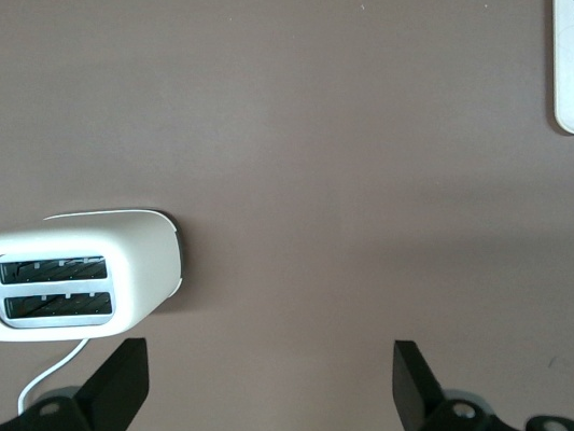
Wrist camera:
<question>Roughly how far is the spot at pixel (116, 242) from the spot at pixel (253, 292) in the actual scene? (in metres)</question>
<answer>About 0.224m, straight-line.</answer>
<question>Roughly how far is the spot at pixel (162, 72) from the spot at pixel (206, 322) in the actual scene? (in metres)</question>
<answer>About 0.369m, straight-line.</answer>
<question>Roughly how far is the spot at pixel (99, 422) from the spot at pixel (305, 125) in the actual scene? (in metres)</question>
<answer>About 0.500m, straight-line.</answer>
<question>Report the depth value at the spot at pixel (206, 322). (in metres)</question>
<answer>About 0.632m from the camera.</answer>
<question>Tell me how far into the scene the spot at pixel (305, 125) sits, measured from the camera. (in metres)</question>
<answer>The camera is 0.579m from the spot at pixel (305, 125).</answer>
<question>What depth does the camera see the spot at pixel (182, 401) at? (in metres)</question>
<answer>The spot at pixel (182, 401) sits about 0.653m away.</answer>
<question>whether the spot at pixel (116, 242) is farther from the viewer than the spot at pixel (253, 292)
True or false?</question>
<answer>false</answer>
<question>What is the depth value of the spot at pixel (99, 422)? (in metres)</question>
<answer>Roughly 0.120m from the viewpoint.</answer>
